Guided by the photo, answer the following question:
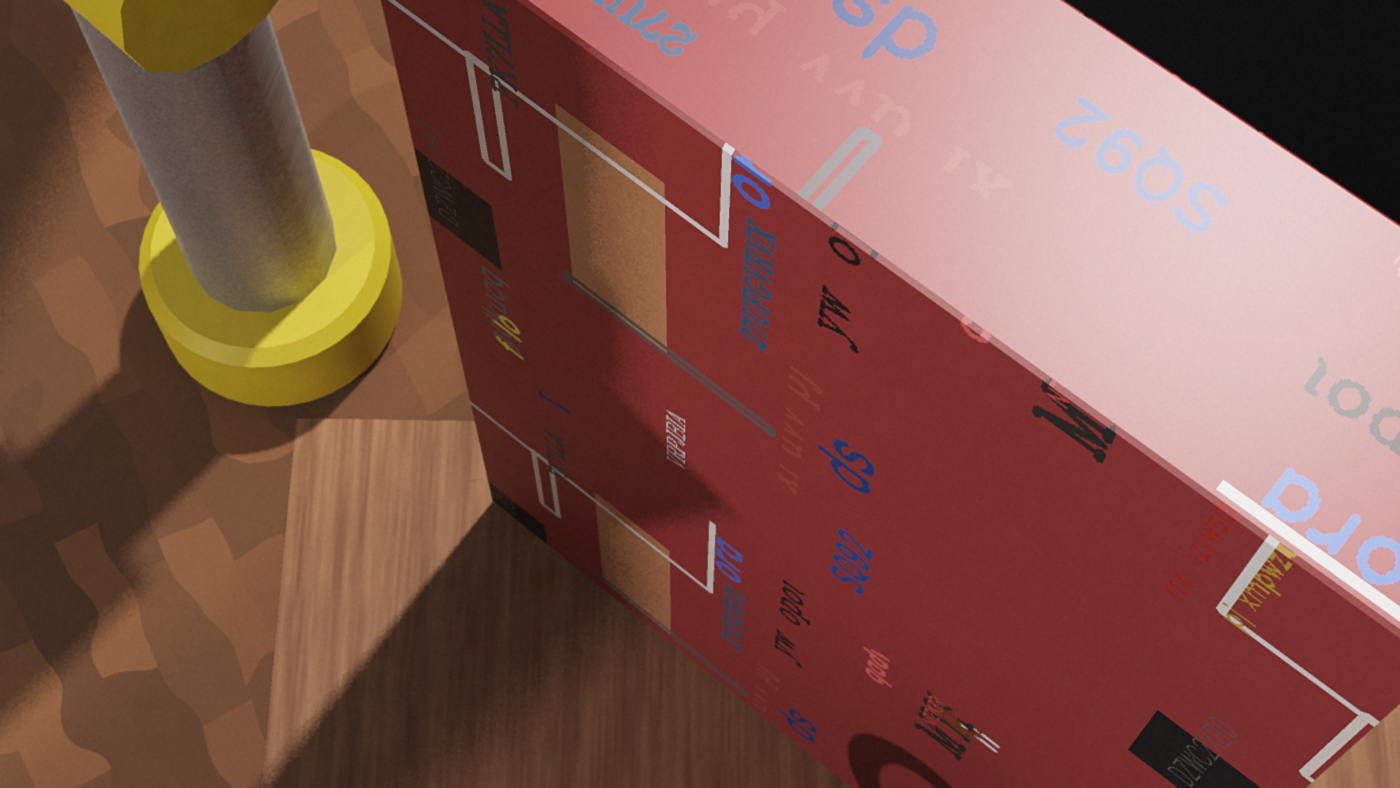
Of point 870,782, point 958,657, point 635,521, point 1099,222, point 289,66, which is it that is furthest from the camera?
point 289,66

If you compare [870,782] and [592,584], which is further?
[592,584]

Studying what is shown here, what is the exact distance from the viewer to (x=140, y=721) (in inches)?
23.27

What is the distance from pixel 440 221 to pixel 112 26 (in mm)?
76

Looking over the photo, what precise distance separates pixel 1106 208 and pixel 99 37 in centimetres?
24.9

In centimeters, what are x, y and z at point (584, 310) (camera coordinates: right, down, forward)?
(-2.3, -1.7, 43.9)

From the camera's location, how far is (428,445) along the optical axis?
623 mm

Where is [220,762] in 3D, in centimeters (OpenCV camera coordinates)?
(-12.8, 9.8, 58.7)

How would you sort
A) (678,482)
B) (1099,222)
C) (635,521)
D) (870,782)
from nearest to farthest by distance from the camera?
(1099,222) → (678,482) → (635,521) → (870,782)

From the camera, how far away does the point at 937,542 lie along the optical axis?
402 mm

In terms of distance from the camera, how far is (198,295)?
603mm

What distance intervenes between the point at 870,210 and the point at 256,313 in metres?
0.306

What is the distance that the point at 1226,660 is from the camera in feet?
1.159

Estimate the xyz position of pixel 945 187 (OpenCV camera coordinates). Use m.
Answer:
(0.037, -0.031, 0.334)

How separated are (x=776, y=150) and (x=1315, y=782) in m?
0.326

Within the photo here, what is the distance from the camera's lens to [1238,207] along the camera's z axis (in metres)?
0.333

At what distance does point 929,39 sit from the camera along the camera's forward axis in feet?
1.129

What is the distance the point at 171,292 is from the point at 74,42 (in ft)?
0.387

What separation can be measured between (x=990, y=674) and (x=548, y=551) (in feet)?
0.658

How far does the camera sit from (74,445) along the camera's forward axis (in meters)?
0.623

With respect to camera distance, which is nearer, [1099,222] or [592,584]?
[1099,222]

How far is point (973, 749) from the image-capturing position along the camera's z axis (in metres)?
0.483
